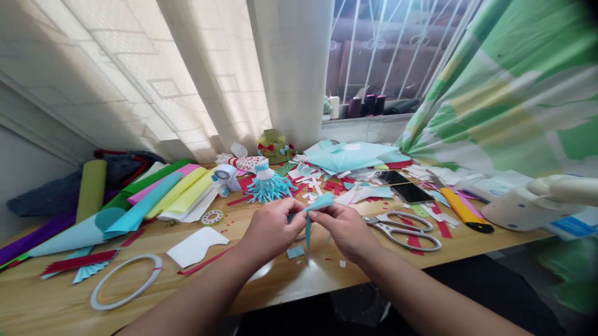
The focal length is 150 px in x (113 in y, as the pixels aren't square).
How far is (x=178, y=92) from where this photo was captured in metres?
0.45

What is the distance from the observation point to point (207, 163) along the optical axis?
2.167ft

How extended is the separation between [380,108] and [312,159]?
45.9 cm

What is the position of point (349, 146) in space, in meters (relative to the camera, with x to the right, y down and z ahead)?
(0.248, -0.119, 0.649)

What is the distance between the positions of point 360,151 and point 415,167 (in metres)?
0.20

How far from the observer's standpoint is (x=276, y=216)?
0.19 meters

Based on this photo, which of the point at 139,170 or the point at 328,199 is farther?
the point at 139,170

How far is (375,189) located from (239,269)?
396 mm

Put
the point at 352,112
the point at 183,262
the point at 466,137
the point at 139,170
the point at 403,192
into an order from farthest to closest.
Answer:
the point at 403,192 → the point at 352,112 → the point at 139,170 → the point at 466,137 → the point at 183,262

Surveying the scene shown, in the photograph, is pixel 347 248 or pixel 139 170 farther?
pixel 139 170

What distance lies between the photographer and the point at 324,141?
69.3 cm

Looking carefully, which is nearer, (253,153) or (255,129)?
(255,129)

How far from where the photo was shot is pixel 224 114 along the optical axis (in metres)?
0.49

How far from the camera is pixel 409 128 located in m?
0.55

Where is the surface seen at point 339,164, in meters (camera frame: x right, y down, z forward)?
(0.162, -0.010, 0.520)

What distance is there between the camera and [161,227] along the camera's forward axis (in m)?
0.37

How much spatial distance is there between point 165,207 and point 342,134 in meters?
0.75

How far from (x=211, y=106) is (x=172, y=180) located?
1.128ft

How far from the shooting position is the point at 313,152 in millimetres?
630

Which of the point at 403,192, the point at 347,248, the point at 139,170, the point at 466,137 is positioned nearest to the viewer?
the point at 347,248

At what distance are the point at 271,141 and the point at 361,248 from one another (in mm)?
515

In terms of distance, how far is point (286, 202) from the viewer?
21.0 centimetres

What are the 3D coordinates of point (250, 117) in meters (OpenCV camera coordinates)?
(-0.163, -0.244, 0.547)
